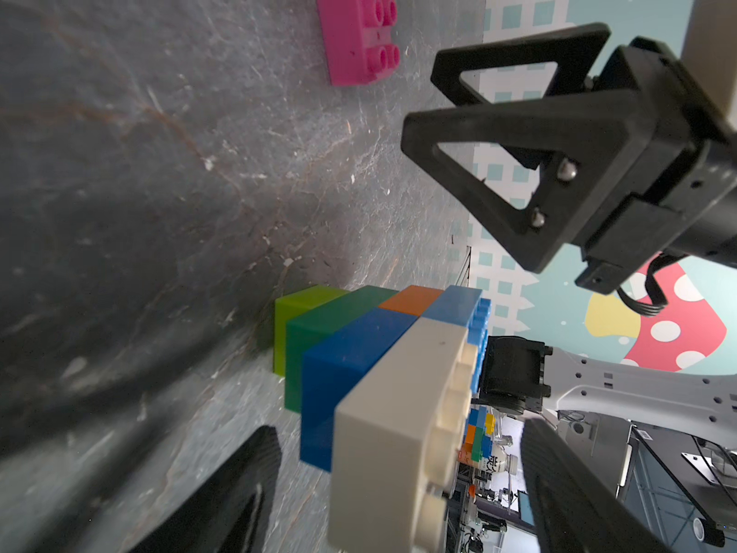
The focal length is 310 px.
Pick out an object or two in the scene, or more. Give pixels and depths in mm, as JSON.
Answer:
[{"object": "loose pink square lego brick", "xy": [361, 44], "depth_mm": 131}]

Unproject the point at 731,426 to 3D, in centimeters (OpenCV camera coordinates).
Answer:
(36.7, 14.3, 28.2)

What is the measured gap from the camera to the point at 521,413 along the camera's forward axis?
36.6 cm

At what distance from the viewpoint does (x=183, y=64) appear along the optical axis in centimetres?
8.6

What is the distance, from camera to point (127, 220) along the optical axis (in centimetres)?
8.0

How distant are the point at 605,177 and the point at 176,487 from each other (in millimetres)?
173

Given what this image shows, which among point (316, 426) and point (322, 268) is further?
point (322, 268)

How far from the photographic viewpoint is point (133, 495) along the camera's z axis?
9.3 cm

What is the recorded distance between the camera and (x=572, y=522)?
2.63 inches

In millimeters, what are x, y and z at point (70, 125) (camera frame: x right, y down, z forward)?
(-61, -29, 69)

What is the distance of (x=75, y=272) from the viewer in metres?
0.07

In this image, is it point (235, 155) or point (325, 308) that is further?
point (325, 308)

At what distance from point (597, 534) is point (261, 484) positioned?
0.08 metres

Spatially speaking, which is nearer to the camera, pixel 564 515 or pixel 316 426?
pixel 564 515

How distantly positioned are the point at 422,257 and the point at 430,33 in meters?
0.19

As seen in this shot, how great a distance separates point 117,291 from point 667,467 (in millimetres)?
936

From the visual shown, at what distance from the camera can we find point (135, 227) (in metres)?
0.08

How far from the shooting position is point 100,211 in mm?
75
